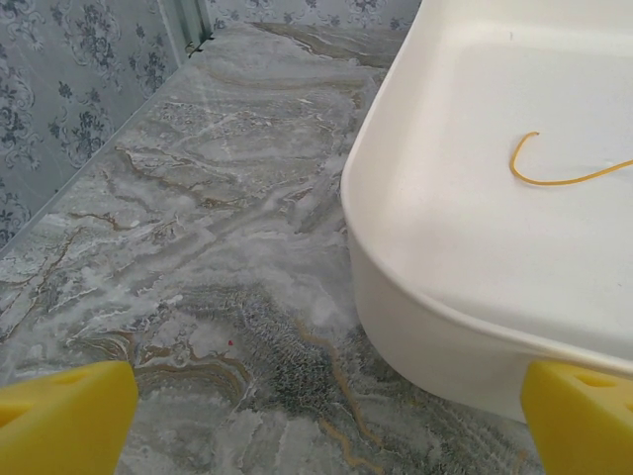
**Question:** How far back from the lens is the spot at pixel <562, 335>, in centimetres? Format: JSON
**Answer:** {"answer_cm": 16.5}

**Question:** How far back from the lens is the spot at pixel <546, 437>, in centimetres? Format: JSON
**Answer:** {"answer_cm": 8.4}

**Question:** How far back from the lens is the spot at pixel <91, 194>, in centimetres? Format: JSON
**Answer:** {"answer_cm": 24.2}

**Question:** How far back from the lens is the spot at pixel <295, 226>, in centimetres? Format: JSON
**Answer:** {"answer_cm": 21.6}

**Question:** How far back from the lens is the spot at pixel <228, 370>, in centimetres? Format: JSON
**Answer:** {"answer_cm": 16.5}

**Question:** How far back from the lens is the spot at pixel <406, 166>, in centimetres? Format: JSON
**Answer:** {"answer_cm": 23.0}

